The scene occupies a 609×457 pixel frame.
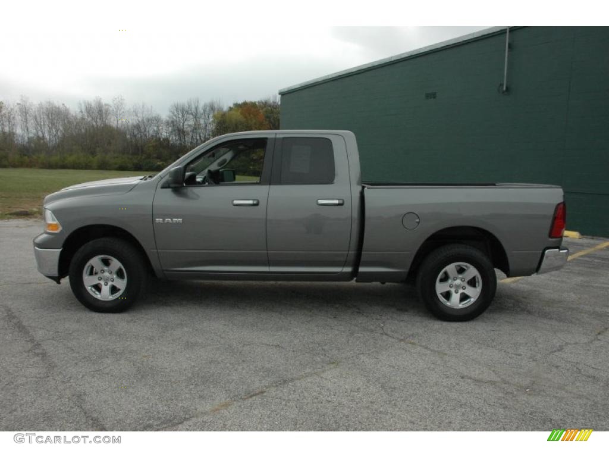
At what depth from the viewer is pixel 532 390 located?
3639 millimetres

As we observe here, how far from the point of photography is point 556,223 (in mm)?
5117

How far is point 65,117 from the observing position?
56156 millimetres

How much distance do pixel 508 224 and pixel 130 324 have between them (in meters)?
4.01

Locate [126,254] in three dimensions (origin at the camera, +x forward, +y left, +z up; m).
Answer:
(5.22, 1.89, -0.28)

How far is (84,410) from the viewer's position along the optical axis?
126 inches

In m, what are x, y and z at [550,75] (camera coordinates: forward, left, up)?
(11.57, -5.77, 3.60)

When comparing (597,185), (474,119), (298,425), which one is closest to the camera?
(298,425)

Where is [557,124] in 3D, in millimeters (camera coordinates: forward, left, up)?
(11562, -5938, 2435)

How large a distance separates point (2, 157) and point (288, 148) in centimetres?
5232

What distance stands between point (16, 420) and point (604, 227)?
38.7 feet

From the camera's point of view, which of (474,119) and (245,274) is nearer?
(245,274)

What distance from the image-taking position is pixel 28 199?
830 inches

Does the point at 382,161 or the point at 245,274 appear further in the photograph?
the point at 382,161

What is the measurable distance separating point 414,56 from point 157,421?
554 inches

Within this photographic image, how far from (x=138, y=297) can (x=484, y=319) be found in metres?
3.77

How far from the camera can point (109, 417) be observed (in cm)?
313

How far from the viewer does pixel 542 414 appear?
10.7 feet

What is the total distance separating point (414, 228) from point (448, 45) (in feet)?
34.0

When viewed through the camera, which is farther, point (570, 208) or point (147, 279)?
point (570, 208)

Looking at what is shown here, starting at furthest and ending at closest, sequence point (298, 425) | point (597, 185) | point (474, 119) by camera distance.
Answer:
point (474, 119)
point (597, 185)
point (298, 425)

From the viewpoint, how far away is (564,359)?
4250mm

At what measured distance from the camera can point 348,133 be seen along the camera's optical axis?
551 cm
